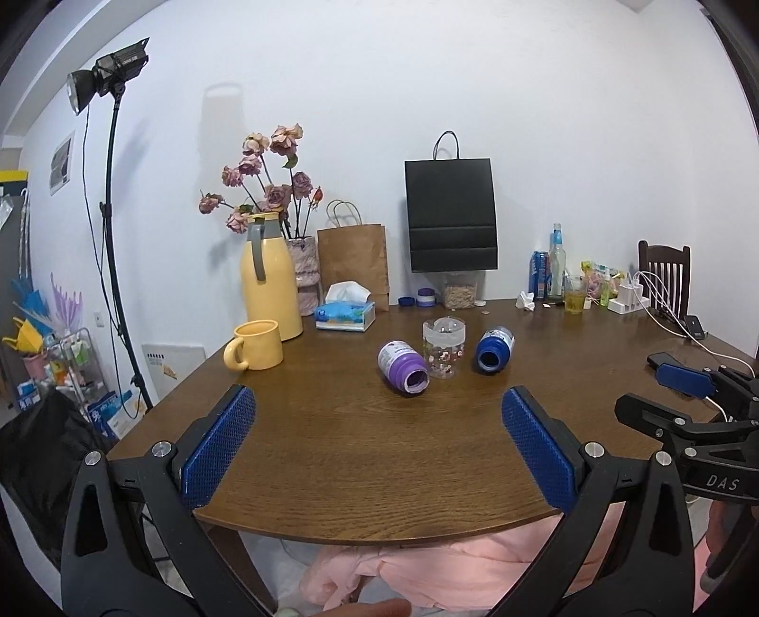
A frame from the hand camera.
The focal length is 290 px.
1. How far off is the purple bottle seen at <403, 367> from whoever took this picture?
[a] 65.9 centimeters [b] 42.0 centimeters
[b]
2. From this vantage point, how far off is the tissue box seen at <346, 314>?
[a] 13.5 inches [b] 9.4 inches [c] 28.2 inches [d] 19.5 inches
[c]
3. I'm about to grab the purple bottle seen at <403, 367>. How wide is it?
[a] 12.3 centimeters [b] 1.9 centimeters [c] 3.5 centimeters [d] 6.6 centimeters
[d]
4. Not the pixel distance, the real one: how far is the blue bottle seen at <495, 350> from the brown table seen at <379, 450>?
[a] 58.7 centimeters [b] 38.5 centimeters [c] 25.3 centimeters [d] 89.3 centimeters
[c]
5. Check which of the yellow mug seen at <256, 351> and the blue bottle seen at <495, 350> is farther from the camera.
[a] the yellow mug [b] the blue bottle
[a]
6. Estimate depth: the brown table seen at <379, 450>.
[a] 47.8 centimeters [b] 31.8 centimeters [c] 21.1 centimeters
[b]
